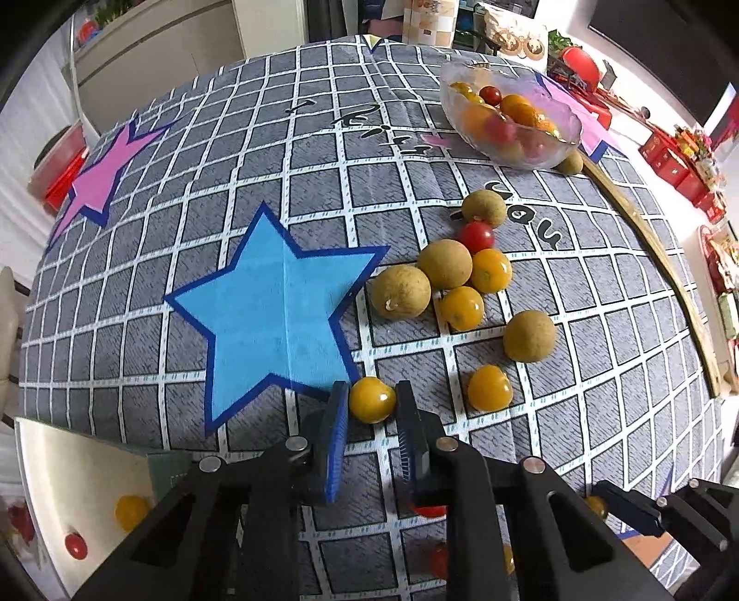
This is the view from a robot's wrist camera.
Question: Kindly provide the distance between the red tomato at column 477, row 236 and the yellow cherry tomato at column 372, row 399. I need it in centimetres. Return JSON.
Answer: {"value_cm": 9.9}

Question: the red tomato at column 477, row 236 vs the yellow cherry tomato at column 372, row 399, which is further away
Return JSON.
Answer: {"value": "red tomato"}

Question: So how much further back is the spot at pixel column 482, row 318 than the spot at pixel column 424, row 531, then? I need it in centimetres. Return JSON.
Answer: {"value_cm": 3.6}

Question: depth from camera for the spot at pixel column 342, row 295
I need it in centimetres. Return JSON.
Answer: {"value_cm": 14.5}

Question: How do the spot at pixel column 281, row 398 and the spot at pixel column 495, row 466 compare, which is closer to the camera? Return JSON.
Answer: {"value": "spot at pixel column 495, row 466"}

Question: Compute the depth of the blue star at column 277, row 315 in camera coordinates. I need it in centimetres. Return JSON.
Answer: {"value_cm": 14.0}

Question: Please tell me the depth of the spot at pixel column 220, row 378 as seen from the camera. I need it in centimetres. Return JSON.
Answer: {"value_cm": 12.8}

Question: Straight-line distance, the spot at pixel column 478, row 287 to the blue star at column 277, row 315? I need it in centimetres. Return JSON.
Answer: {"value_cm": 10.4}

